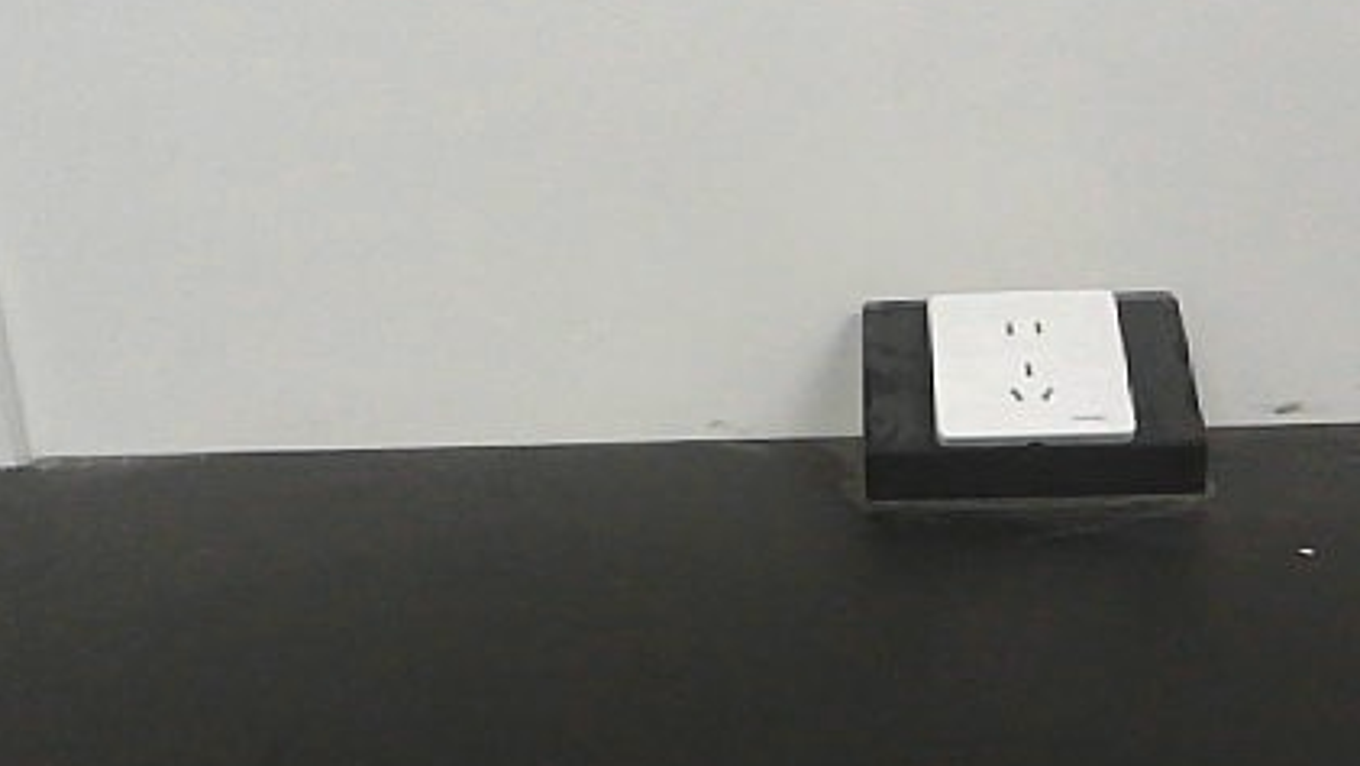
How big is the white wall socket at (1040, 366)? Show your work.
Real size ≈ 8.2 cm
Edges: (933, 370), (1127, 364)
Apparent size = √((1127 − 933)² + (370 − 364)²) = 194 px
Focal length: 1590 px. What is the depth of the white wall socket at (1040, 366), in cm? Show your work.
Distance = focal length × real size / apparent size = 1590 × 8.2 / 194 = 67.2 cm
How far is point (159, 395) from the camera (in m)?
0.804
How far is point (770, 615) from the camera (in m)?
0.567
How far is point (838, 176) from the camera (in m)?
0.746
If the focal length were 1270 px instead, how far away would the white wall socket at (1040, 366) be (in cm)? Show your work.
Distance = focal length × real size / apparent size = 1270 × 8.2 / 194 = 53.7 cm
